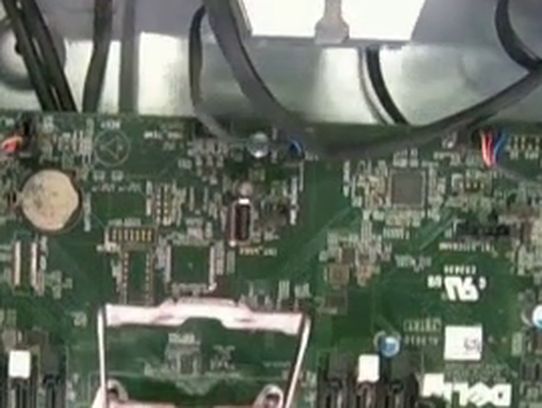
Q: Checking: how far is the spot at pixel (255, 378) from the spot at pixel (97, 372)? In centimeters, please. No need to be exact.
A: ~6 centimeters
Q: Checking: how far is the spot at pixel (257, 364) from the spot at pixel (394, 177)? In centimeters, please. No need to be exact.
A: ~8 centimeters
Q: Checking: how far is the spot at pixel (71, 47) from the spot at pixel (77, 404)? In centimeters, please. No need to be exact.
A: ~13 centimeters
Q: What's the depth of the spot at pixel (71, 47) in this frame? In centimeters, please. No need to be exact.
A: ~29 centimeters
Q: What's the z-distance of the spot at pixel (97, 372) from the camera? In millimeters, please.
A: ~274 millimeters
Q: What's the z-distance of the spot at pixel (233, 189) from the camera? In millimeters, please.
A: ~281 millimeters
